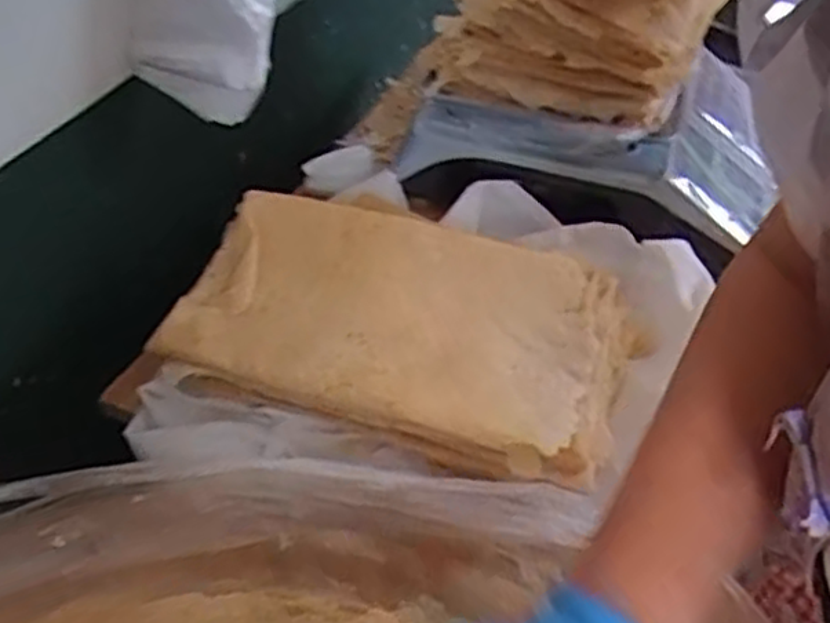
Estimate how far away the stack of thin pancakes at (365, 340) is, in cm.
63.0
